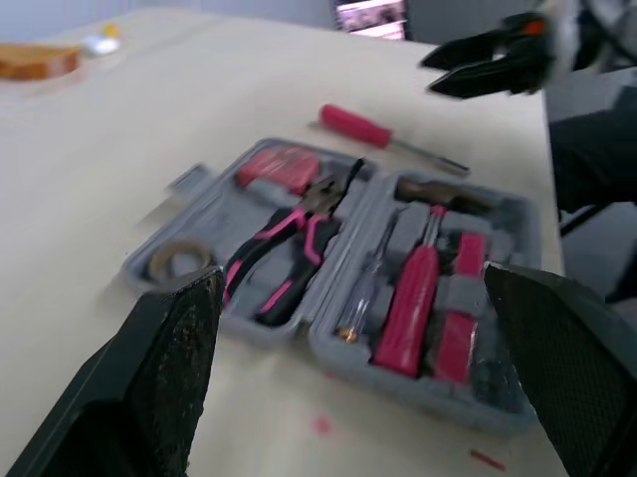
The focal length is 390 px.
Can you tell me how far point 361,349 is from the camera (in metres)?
0.205

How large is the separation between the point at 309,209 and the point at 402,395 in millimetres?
144

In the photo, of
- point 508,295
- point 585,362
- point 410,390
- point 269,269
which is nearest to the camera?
point 585,362

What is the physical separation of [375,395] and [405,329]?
4.2 centimetres

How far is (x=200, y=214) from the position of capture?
0.289 metres

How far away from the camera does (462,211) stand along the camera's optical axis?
308mm

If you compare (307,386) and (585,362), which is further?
(307,386)

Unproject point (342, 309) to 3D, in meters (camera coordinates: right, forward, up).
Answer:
(0.012, 0.223, -0.038)

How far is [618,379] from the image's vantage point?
0.191ft

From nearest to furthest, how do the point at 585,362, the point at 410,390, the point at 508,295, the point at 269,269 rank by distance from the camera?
the point at 585,362
the point at 508,295
the point at 410,390
the point at 269,269

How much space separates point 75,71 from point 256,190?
17.83 inches

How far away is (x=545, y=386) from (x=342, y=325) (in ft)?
0.475

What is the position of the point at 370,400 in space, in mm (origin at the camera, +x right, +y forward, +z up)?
(28, 217, -88)

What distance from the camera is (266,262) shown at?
0.842 feet

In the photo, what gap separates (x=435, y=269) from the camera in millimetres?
251

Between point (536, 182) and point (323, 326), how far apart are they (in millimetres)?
273

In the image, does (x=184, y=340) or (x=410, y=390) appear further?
(x=410, y=390)

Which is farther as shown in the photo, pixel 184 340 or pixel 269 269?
pixel 269 269

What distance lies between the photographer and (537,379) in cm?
8.0

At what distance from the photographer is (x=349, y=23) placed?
0.919m

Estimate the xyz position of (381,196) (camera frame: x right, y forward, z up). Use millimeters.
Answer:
(47, 303, 35)

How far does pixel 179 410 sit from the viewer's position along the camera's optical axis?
7.0 cm

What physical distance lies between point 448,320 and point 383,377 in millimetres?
51
